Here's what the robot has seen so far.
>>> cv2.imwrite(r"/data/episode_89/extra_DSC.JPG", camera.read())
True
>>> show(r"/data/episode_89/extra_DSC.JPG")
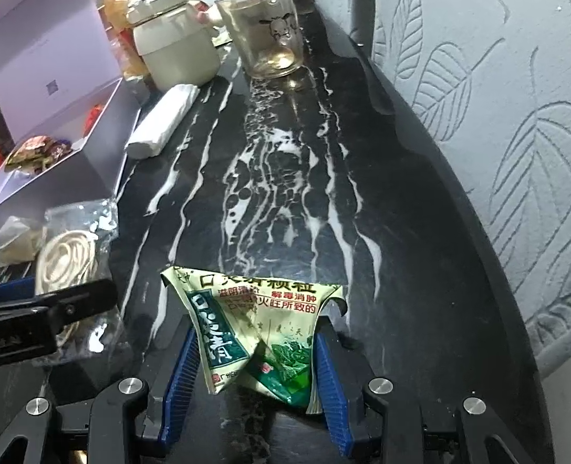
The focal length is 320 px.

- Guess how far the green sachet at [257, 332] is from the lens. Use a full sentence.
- The camera sees the green sachet at [257, 332] at a depth of 0.11 m.
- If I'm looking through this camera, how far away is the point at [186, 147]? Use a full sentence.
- Relative to the camera, the point at [186, 147] sits at a depth of 0.29 m.
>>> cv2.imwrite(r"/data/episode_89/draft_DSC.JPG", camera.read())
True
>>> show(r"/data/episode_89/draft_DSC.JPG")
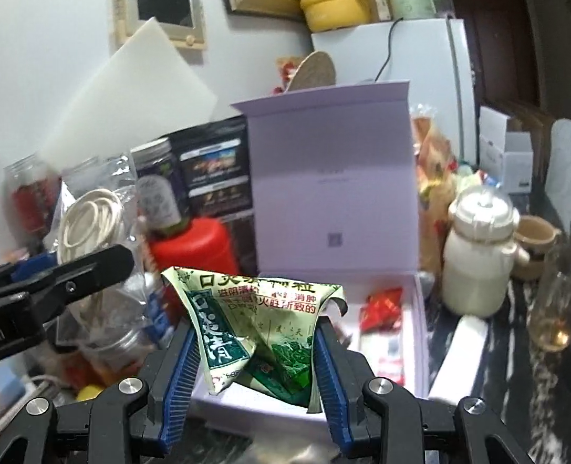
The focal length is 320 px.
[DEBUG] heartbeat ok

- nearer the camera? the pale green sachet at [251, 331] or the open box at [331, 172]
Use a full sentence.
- Of the pale green sachet at [251, 331] and the open box at [331, 172], the one in front from the camera's view is the pale green sachet.
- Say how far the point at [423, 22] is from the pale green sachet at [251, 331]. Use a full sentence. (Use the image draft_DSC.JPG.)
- The distance separating the point at [423, 22] and the pale green sachet at [251, 331] is roughly 1.04 m.
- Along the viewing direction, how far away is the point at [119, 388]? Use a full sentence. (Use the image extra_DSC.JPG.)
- The point at [119, 388] lies at roughly 0.07 m from the camera.
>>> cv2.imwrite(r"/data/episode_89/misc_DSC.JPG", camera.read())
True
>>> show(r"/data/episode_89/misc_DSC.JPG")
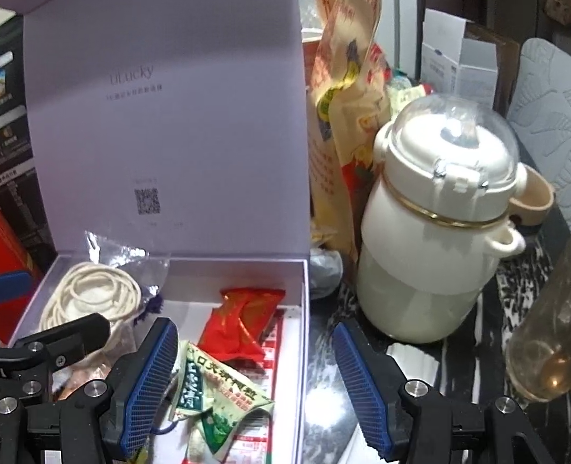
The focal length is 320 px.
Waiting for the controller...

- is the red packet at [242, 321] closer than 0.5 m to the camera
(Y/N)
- Y.
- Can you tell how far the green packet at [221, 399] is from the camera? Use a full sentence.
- In this image, the depth of the green packet at [221, 399] is roughly 0.17 m.
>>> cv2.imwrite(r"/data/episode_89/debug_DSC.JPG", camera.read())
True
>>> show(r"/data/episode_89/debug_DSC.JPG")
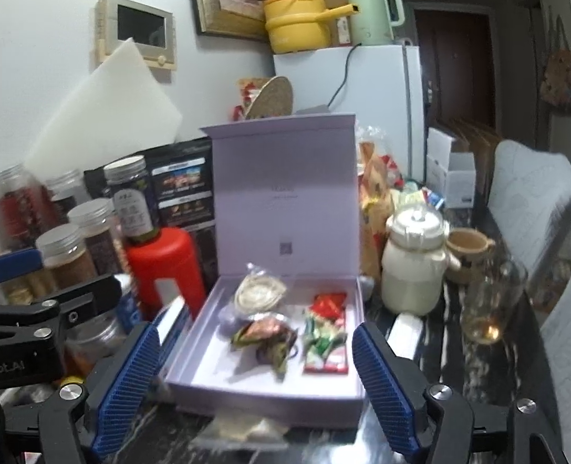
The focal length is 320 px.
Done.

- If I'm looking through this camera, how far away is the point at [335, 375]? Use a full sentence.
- The point at [335, 375] is at a depth of 0.38 m.
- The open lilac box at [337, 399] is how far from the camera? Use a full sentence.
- The open lilac box at [337, 399] has a depth from the camera of 0.29 m.
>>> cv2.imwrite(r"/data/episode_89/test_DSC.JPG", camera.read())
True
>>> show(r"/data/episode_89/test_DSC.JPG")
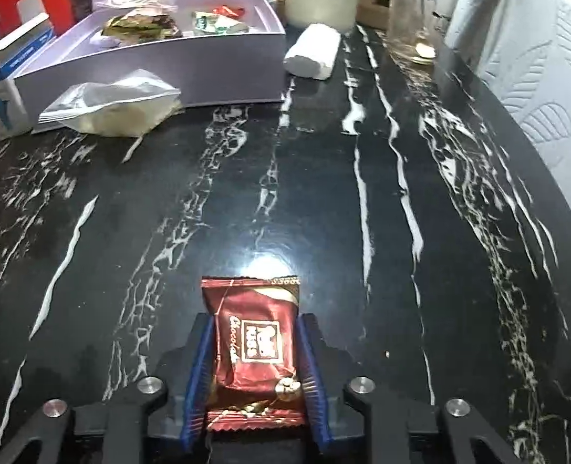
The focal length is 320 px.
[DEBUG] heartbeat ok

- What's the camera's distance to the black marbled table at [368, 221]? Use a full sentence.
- The black marbled table at [368, 221] appears at a camera distance of 0.17 m.
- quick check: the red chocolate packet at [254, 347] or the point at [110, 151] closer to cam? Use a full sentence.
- Between the red chocolate packet at [254, 347] and the point at [110, 151], the one more in the foreground is the red chocolate packet at [254, 347].
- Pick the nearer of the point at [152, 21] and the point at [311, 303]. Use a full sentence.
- In this photo, of the point at [152, 21] and the point at [311, 303], the one closer to the camera is the point at [311, 303].
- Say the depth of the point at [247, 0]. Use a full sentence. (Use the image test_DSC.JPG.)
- The point at [247, 0] is at a depth of 0.34 m.
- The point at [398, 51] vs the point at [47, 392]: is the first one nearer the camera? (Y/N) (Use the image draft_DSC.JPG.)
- N.
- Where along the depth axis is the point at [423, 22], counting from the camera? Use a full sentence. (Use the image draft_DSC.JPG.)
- The camera's distance to the point at [423, 22] comes out to 0.77 m.
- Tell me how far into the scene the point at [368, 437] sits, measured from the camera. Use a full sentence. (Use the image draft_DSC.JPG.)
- Looking through the camera, the point at [368, 437] is about 0.06 m away.
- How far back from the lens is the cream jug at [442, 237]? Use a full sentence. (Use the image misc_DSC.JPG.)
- From where the picture was taken, the cream jug at [442, 237] is about 0.15 m away.
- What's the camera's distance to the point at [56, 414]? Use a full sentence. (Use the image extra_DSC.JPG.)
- The distance from the camera to the point at [56, 414] is 0.06 m.
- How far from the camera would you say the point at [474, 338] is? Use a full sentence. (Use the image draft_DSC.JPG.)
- The point at [474, 338] is at a depth of 0.32 m.
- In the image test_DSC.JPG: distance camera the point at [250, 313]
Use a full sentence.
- In camera coordinates, the point at [250, 313] has a depth of 0.12 m.
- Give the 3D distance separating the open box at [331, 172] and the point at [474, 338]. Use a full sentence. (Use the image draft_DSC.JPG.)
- Between the open box at [331, 172] and the point at [474, 338], the distance is 0.28 m.
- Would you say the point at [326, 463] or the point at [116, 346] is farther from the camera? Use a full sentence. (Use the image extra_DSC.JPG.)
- Between the point at [116, 346] and the point at [326, 463], the one that lies farther from the camera is the point at [116, 346].
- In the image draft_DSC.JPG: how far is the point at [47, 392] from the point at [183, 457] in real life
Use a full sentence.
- As the crow flies, the point at [183, 457] to the point at [47, 392] is 0.24 m.
